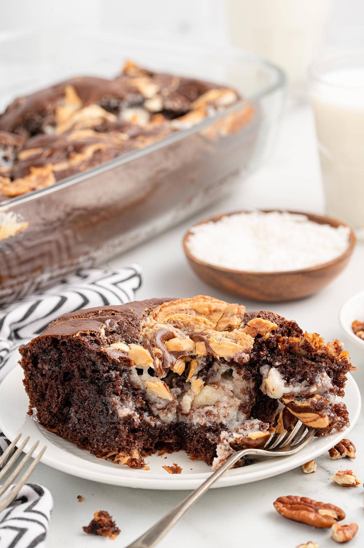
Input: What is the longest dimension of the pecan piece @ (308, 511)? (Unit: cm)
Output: around 3.1 centimetres
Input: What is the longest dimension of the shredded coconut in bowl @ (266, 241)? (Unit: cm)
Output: around 10.0 centimetres
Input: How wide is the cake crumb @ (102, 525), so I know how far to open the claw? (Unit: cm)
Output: around 1.3 centimetres
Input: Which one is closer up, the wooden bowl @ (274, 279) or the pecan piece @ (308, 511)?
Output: the pecan piece
